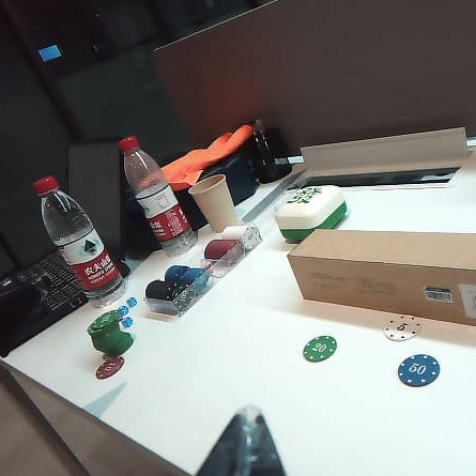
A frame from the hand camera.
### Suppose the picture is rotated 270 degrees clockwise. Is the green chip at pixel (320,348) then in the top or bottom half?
top

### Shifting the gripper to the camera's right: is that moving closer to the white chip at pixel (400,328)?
yes

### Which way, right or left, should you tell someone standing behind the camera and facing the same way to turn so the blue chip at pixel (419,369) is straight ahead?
right

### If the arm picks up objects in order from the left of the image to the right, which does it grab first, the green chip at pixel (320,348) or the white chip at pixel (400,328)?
the green chip

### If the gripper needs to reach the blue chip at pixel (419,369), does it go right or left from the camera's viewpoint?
right

